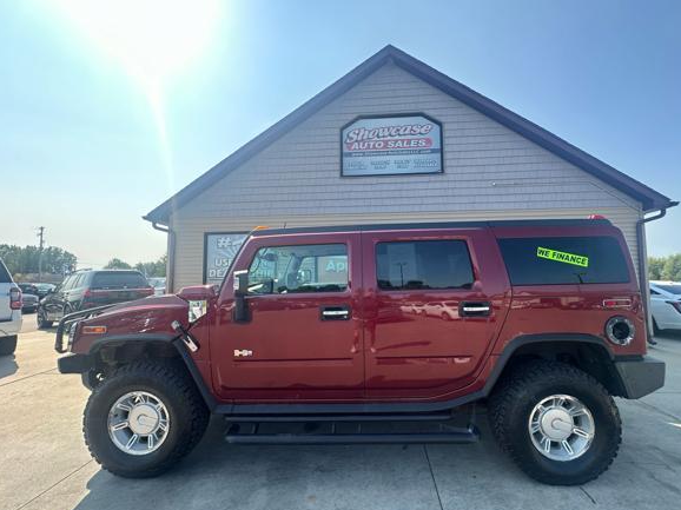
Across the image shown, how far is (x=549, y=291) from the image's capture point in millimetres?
2664

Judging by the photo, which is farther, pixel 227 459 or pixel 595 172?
pixel 595 172

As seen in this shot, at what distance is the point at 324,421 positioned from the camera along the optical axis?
262cm

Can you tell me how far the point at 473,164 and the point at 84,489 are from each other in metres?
8.07

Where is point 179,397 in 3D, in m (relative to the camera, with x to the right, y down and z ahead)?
(-1.30, 1.16, 2.77)

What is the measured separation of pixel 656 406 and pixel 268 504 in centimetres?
462

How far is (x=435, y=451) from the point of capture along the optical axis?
2996 mm

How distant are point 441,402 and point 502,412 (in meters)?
0.47

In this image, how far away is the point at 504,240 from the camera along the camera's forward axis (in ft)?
9.21

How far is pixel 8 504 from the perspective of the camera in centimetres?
250

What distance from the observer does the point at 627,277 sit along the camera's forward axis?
106 inches

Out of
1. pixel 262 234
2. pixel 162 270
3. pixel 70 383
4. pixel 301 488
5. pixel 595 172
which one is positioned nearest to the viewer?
pixel 301 488

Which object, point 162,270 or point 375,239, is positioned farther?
point 162,270

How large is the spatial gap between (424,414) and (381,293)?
3.42ft

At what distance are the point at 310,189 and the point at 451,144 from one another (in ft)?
11.2

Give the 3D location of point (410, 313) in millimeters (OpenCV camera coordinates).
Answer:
(568, 475, 2689)

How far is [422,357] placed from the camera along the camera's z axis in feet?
8.81

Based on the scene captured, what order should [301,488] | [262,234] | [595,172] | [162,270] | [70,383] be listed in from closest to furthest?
1. [301,488]
2. [262,234]
3. [70,383]
4. [595,172]
5. [162,270]

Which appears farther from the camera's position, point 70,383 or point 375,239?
point 70,383

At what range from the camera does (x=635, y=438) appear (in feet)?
10.3

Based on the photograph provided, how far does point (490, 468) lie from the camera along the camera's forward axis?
2709 millimetres

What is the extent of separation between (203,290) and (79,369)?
131 centimetres

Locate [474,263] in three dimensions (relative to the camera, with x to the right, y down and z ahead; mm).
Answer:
(1114, 69, 2764)
